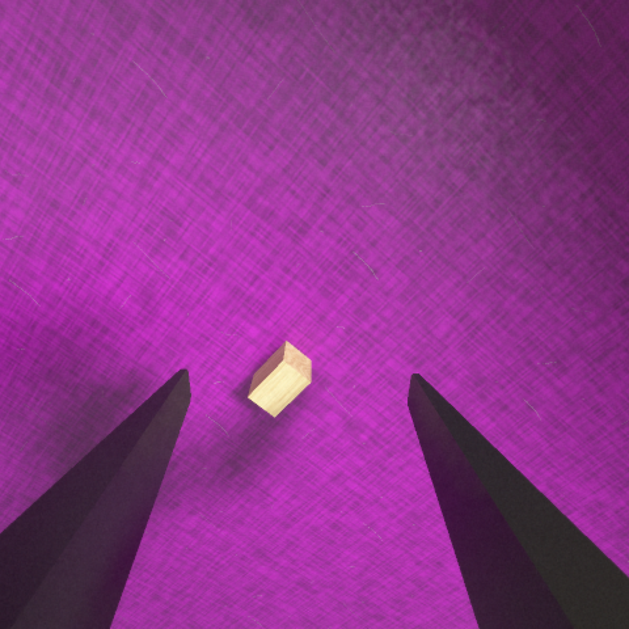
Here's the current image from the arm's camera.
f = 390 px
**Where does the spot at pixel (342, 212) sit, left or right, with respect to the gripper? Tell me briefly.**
Right, judging by the image.

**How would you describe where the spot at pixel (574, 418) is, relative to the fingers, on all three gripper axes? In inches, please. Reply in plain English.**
Estimate: 7.9 inches to the right, 3.0 inches down and 3.0 inches forward.

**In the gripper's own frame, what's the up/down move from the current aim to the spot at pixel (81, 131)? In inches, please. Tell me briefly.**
You need 4.4 inches up.

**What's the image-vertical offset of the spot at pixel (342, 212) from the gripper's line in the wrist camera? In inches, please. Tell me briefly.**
2.6 inches up in the tool frame.

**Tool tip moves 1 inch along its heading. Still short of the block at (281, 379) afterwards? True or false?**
true

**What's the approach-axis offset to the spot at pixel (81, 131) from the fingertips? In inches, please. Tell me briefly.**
Roughly 3.6 inches ahead of the tips.

